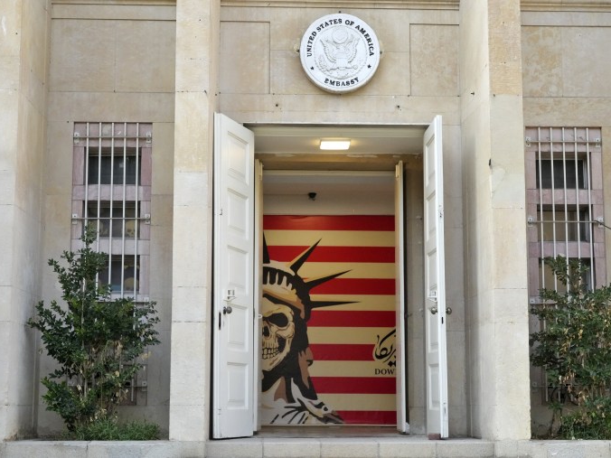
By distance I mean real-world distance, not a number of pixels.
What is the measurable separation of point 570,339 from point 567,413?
3.09 feet

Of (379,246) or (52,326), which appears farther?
(379,246)

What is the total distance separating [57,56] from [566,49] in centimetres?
515

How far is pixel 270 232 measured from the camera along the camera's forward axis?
1385 cm

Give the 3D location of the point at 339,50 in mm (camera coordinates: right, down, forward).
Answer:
(338, -1782, 10212)

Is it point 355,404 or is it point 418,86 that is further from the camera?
point 355,404

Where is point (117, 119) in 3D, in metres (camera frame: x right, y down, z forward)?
(-1.88, -1.09, 10.22)

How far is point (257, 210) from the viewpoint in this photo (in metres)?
11.1

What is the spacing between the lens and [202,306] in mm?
8936

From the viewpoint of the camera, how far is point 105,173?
1026 cm

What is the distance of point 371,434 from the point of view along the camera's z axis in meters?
10.8

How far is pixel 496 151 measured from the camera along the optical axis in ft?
30.2

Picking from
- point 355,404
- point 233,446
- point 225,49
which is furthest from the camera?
point 355,404

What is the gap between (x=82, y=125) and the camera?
10.2 metres

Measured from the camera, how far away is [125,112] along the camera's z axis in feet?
33.5

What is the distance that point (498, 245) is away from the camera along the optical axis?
356 inches

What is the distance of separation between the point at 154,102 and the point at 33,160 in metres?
1.33

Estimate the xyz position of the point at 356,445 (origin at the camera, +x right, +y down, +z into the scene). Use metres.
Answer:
(0.43, 1.83, 8.67)

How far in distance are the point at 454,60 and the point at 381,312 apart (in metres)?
4.35

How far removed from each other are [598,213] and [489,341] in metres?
2.13

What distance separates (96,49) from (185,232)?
2455mm

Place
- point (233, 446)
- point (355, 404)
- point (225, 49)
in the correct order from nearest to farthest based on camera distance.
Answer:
point (233, 446) → point (225, 49) → point (355, 404)

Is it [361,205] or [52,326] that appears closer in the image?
[52,326]
